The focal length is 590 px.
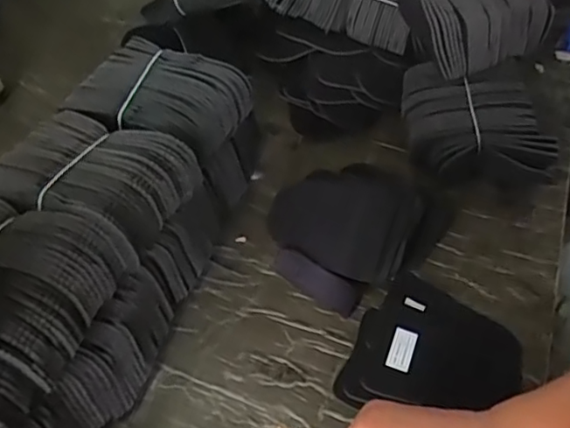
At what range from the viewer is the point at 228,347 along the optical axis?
593 mm

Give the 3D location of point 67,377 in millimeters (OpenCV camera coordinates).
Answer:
(-167, 125, 483)

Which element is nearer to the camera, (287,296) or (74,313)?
(74,313)

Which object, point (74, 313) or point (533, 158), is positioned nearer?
point (74, 313)

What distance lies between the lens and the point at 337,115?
2.490 feet

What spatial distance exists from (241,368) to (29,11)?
709mm

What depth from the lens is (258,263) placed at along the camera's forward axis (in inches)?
25.65

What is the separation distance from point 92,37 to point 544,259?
70.8 cm

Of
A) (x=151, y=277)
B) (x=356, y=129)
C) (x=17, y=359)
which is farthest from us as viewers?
(x=356, y=129)

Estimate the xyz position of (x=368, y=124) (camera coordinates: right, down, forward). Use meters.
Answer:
(0.109, -0.117, 0.757)

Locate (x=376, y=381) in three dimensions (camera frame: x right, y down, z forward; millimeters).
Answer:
(84, 150, 543)

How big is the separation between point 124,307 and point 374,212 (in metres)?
0.26

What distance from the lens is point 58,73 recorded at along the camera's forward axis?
2.790 ft

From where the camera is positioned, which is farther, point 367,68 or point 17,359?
point 367,68

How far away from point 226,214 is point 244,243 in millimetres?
39

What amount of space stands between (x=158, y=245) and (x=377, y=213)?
8.63 inches

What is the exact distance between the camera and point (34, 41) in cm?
91.9

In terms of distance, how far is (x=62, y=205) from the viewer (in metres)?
0.48

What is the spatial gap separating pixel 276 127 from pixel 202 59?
0.683 feet

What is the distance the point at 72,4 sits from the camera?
3.139ft

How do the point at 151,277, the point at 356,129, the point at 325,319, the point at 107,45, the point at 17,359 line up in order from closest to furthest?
the point at 17,359, the point at 151,277, the point at 325,319, the point at 356,129, the point at 107,45

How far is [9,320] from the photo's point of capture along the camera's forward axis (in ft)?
1.37

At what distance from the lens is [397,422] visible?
13.23 inches
